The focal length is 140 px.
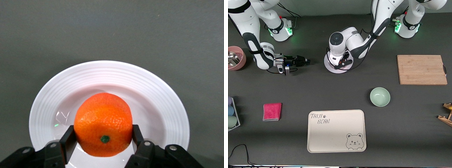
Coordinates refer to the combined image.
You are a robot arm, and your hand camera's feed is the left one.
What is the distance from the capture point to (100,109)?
0.132 m

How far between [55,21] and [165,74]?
16.4 centimetres

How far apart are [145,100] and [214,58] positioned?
0.107m

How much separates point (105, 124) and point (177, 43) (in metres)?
0.138

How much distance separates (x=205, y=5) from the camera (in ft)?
0.530

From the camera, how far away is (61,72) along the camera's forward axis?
0.163 m

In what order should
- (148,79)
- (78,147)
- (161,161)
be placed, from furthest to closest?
(78,147)
(148,79)
(161,161)

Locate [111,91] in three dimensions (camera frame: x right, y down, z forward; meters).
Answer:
(-0.003, 0.008, 0.184)

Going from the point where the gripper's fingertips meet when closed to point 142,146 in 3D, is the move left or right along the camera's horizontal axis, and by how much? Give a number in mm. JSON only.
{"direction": "right", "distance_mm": 34}

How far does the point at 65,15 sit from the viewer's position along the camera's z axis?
0.175 m

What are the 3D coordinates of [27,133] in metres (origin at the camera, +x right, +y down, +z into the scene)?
(-0.148, 0.084, 0.234)

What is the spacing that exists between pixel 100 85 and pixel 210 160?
0.731ft

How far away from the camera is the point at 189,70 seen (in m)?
0.185

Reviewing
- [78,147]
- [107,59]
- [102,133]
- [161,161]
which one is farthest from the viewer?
[78,147]

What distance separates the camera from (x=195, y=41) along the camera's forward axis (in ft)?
0.570

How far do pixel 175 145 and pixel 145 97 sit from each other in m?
0.081

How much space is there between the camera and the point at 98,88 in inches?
7.11

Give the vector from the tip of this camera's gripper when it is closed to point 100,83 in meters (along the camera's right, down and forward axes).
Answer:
(-0.006, -0.065, 0.010)

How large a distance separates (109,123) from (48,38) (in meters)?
0.143

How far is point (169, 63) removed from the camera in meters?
0.183

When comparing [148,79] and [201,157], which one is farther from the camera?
[201,157]

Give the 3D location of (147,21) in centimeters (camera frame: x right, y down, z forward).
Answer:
(4.4, -8.2, 17.0)

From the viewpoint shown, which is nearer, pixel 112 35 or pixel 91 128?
pixel 91 128

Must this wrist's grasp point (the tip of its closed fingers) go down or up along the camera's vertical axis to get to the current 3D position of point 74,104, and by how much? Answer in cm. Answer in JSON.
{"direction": "up", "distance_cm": 3.6}

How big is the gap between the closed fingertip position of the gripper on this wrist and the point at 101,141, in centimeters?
3.9

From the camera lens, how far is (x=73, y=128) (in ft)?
0.483

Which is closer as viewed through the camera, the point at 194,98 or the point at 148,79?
the point at 148,79
